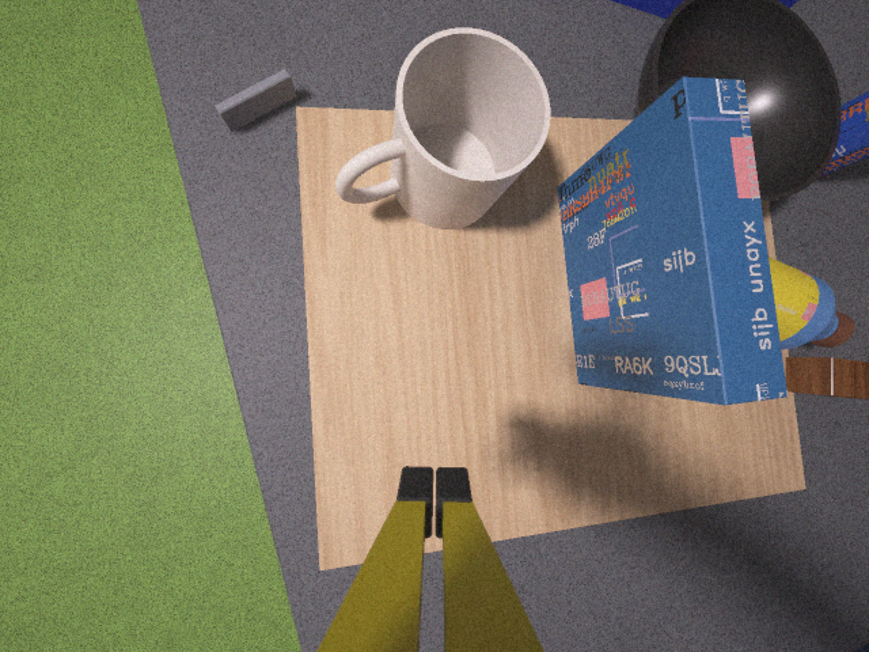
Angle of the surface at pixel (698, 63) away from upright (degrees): 47°
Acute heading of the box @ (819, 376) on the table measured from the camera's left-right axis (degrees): 6°
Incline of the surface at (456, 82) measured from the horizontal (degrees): 89°
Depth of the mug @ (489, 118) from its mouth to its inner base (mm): 81 mm
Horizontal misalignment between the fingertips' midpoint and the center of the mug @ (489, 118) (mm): 185 mm
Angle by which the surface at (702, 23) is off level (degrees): 61°
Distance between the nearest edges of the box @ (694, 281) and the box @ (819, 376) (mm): 163 mm
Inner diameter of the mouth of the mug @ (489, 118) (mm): 81 mm
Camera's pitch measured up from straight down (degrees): 11°
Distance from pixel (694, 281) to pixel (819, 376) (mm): 231 mm
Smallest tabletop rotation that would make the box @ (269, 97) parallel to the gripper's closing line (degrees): 37°
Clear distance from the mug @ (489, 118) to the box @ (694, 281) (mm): 50 mm
